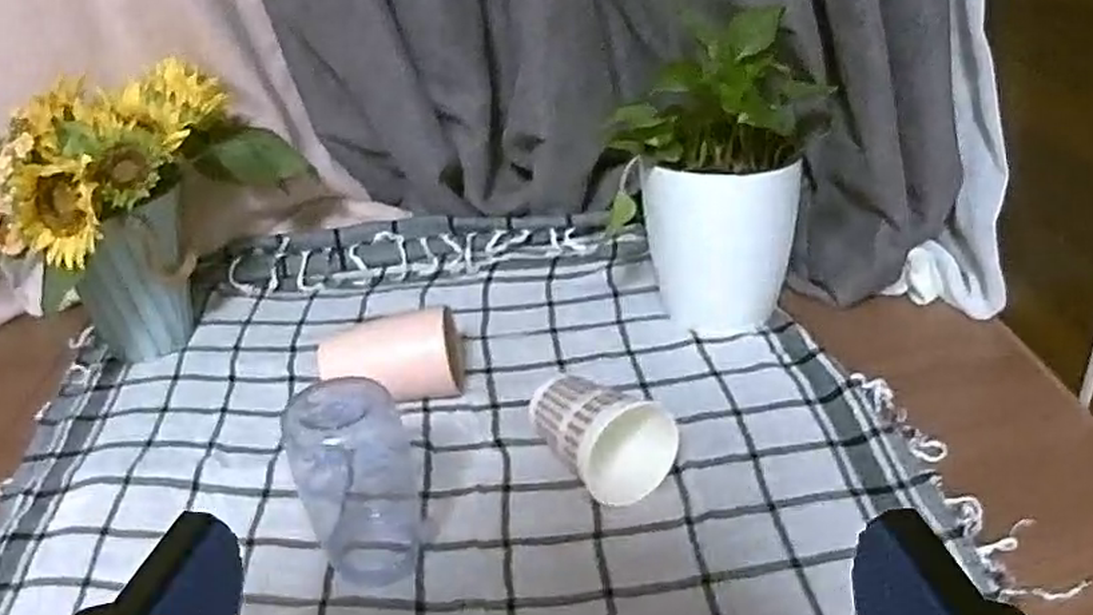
**Reading the photo row by row from the top, which of the white potted plant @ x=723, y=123 or the paper cup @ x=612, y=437 would you reach first?**
The white potted plant.

**Taking image rows numbered from the bottom, is the row of the paper cup minus the row of the white potted plant positive or negative?**
Negative.

